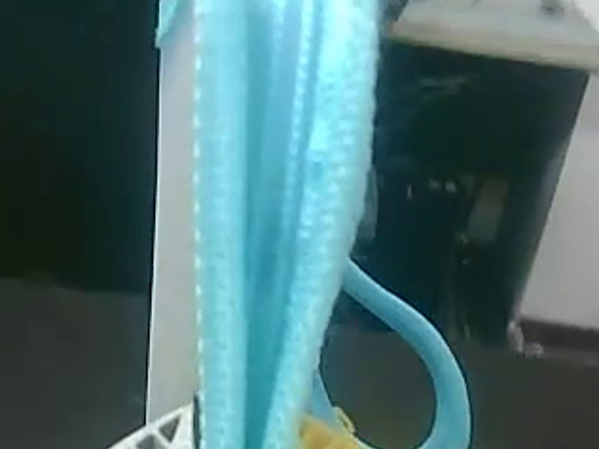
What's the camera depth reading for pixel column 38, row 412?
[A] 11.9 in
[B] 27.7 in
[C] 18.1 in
C
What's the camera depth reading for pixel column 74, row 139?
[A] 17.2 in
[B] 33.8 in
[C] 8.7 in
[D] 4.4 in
B
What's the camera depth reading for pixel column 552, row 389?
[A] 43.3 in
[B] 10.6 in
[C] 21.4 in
C
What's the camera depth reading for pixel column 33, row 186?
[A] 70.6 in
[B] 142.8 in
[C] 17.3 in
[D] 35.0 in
D
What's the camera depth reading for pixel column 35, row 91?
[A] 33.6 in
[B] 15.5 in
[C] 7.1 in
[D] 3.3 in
A
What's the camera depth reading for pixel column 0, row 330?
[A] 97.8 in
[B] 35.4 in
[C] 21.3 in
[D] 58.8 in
C
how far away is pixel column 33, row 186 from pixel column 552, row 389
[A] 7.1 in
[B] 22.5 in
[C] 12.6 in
B
